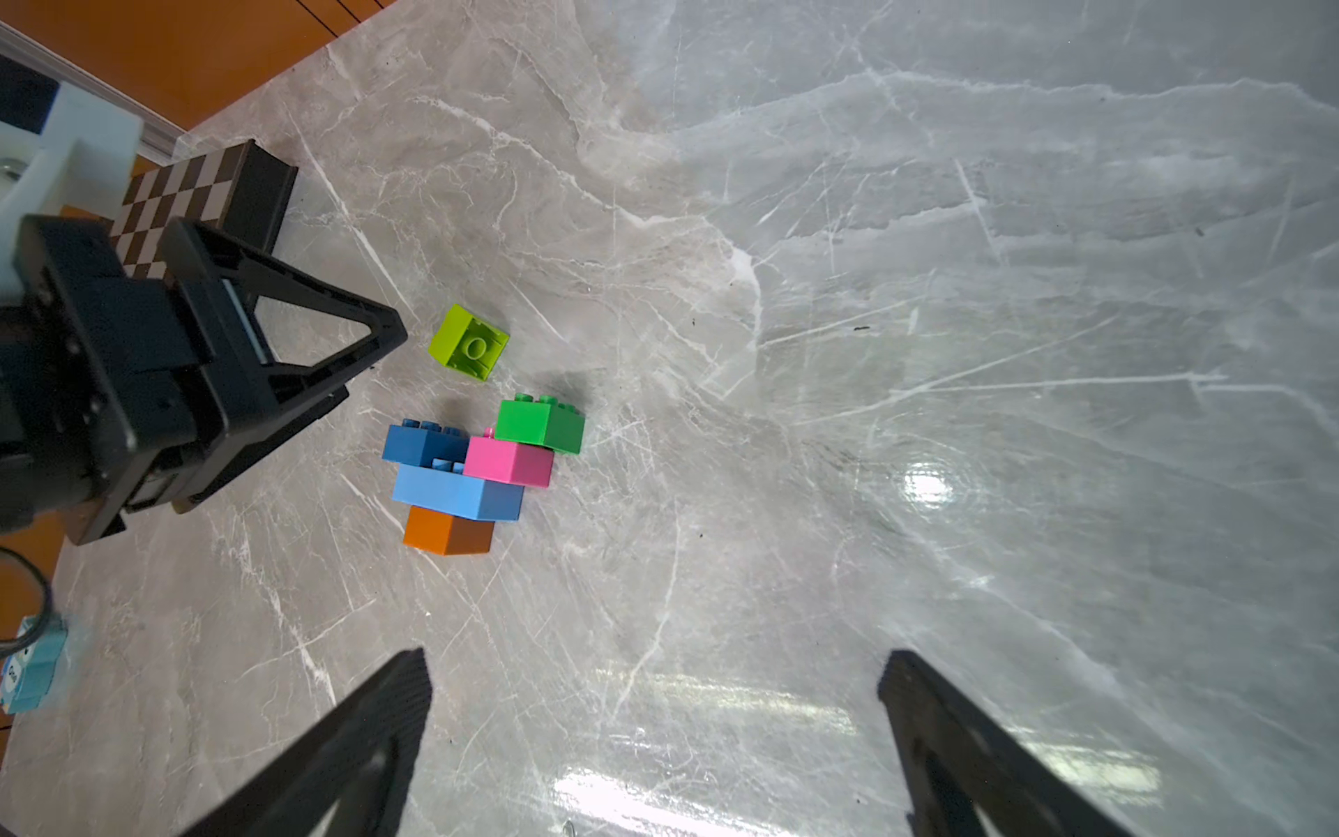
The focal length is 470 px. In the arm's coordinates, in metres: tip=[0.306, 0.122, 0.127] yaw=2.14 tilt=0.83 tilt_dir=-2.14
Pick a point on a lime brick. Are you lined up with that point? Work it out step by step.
Lime brick: pixel (470, 343)
Going straight down, the gripper lands at: (771, 610)
Offset right in the picture ≈ -0.162 m
Offset up in the picture ≈ 0.130 m
Picture right, in the arm's axes = (cos(yaw), sin(yaw)) = (cos(2.14), sin(2.14)) = (-0.539, 0.842)
Picture up, in the arm's axes = (-sin(yaw), cos(yaw)) = (-0.842, -0.539)
Move = offset right × picture right + offset up × picture up = -0.162 × (-0.539, 0.842) + 0.130 × (-0.842, -0.539) = (-0.022, -0.206) m
New position = tip + move = (0.306, 0.122) + (-0.022, -0.206) = (0.284, -0.084) m
Length of the move = √((-0.022)² + (-0.206)²) = 0.207 m
Lined up (within 0.02 m)? 0.207 ≥ 0.02, so no
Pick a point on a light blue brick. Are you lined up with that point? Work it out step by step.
Light blue brick: pixel (456, 493)
Going straight down, the gripper lands at: (771, 610)
Offset right in the picture ≈ -0.152 m
Offset up in the picture ≈ 0.048 m
Picture right, in the arm's axes = (cos(yaw), sin(yaw)) = (cos(2.14), sin(2.14)) = (-0.539, 0.842)
Picture up, in the arm's axes = (-sin(yaw), cos(yaw)) = (-0.842, -0.539)
Move = offset right × picture right + offset up × picture up = -0.152 × (-0.539, 0.842) + 0.048 × (-0.842, -0.539) = (0.042, -0.154) m
New position = tip + move = (0.306, 0.122) + (0.042, -0.154) = (0.348, -0.032) m
Length of the move = √(0.042² + (-0.154)²) = 0.160 m
Lined up (within 0.02 m)? 0.160 ≥ 0.02, so no
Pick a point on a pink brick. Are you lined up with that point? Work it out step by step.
Pink brick: pixel (510, 464)
Going straight down, the gripper lands at: (771, 610)
Offset right in the picture ≈ -0.119 m
Offset up in the picture ≈ 0.059 m
Picture right, in the arm's axes = (cos(yaw), sin(yaw)) = (cos(2.14), sin(2.14)) = (-0.539, 0.842)
Picture up, in the arm's axes = (-sin(yaw), cos(yaw)) = (-0.842, -0.539)
Move = offset right × picture right + offset up × picture up = -0.119 × (-0.539, 0.842) + 0.059 × (-0.842, -0.539) = (0.014, -0.132) m
New position = tip + move = (0.306, 0.122) + (0.014, -0.132) = (0.320, -0.010) m
Length of the move = √(0.014² + (-0.132)²) = 0.133 m
Lined up (within 0.02 m)? 0.133 ≥ 0.02, so no
